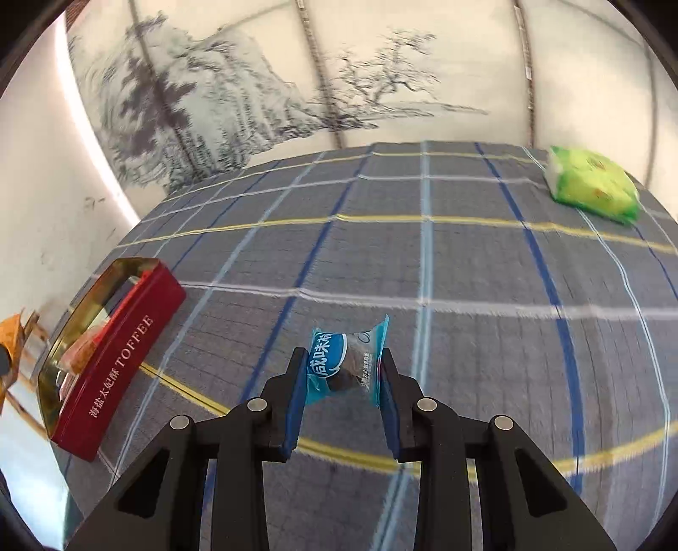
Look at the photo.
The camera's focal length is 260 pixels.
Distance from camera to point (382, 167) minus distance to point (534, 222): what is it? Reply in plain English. The distance from the camera to point (382, 167) exceeds that to point (534, 222) by 158 millimetres.
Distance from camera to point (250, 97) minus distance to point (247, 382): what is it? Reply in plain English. The distance from the camera to point (250, 97) exceeds that to point (247, 382) by 370 millimetres.
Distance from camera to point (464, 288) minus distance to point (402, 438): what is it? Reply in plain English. The distance from the camera to point (464, 288) exceeds that to point (402, 438) by 109 millimetres.
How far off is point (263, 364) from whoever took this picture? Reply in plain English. As far as I can tell, point (263, 364) is 170 millimetres from the camera.
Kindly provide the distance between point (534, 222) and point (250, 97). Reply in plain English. From point (534, 222) to point (250, 97) it is 703 millimetres.
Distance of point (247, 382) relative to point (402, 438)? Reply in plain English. Measured in 3D, the distance from point (402, 438) to point (247, 382) is 127 millimetres.
